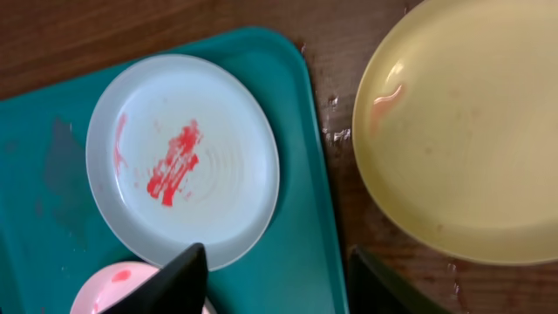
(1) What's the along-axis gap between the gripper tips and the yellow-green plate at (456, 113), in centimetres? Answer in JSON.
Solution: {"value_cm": 12.2}
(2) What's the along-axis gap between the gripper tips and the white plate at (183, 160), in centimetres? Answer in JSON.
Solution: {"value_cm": 16.1}
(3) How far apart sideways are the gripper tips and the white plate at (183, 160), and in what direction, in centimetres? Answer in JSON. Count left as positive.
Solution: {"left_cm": 8.6}
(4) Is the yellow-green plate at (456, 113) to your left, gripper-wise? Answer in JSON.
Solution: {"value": false}
